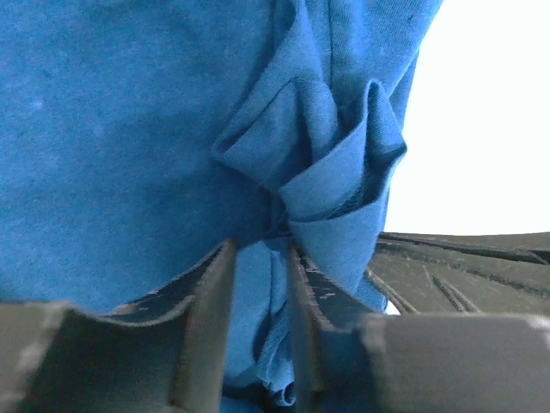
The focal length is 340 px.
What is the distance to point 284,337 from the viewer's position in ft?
0.597

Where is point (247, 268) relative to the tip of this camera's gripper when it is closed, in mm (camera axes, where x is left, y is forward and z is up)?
(7, 15, -12)

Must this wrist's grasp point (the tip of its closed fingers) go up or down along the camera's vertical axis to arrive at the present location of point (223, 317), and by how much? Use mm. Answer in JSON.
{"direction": "down", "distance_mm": 19}

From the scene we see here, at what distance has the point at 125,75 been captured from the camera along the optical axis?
3.98 inches

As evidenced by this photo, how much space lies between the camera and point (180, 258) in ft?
0.461

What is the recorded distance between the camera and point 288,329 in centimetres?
18.1

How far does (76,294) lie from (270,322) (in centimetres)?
10.0

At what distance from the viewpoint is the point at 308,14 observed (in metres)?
0.117

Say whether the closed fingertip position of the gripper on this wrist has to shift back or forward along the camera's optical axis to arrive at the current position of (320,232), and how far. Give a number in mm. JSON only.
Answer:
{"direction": "back", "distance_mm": 26}

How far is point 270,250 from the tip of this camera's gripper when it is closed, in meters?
0.018

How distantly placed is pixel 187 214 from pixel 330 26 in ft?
0.289

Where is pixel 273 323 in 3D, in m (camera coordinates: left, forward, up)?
(0.000, 0.183, -0.062)

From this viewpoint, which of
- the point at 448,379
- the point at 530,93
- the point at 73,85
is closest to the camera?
the point at 448,379

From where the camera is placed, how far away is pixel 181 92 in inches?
4.42

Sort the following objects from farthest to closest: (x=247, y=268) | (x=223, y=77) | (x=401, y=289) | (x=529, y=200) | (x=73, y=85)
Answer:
(x=529, y=200) > (x=247, y=268) > (x=401, y=289) > (x=223, y=77) > (x=73, y=85)

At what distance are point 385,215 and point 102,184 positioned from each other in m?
0.166

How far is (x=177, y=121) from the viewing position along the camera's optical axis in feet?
0.379

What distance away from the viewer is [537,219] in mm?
412

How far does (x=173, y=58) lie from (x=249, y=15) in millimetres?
30

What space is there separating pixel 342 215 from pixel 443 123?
13.2cm

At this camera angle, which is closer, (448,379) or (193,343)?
(448,379)

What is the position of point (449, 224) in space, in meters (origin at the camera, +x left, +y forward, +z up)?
(-0.144, 0.275, -0.013)

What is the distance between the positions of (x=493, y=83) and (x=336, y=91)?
156 millimetres

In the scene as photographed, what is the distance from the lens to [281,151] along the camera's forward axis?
0.124 metres

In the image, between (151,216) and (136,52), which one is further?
(151,216)

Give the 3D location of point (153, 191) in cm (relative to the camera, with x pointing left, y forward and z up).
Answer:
(4.4, 12.2, 0.6)

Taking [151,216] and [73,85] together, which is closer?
[73,85]
